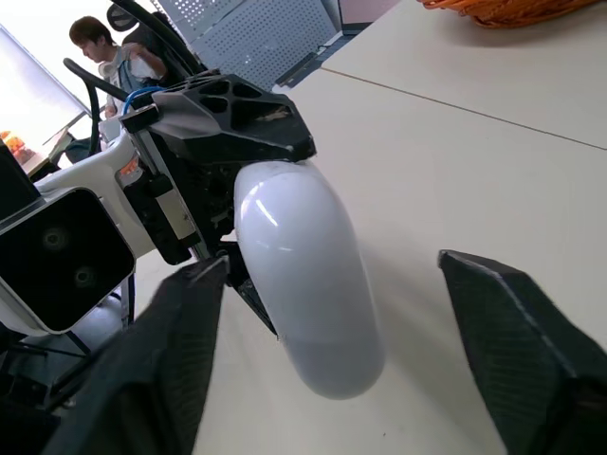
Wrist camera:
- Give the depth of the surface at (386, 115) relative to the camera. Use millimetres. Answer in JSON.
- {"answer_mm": 405}
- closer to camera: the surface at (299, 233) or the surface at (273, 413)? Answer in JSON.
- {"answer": "surface at (299, 233)"}
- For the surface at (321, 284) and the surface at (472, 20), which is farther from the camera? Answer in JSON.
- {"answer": "surface at (472, 20)"}
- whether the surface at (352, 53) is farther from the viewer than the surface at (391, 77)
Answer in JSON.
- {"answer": true}
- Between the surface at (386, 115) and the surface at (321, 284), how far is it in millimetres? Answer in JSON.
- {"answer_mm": 369}
